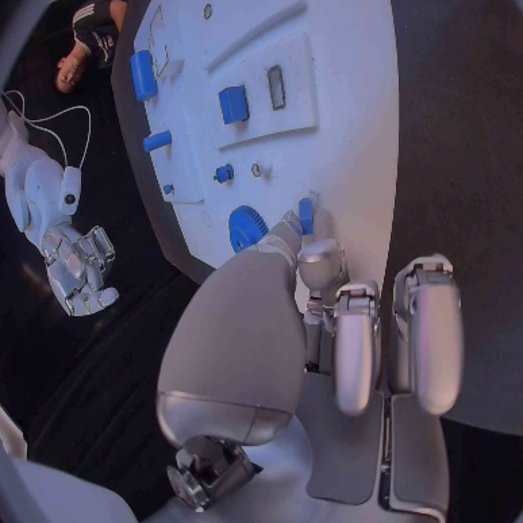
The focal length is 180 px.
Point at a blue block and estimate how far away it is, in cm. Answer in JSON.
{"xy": [233, 100], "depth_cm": 12.0}
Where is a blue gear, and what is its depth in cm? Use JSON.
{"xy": [246, 226], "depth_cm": 20.0}
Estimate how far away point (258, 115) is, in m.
0.13
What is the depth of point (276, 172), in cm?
16.3
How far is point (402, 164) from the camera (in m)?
0.10
